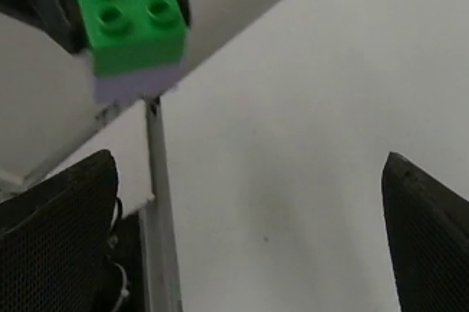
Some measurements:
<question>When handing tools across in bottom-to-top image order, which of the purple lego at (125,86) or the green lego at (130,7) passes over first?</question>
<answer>the purple lego</answer>
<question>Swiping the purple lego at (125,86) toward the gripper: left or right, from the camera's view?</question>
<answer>right</answer>
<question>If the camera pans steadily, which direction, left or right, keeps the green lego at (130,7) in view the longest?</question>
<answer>left</answer>
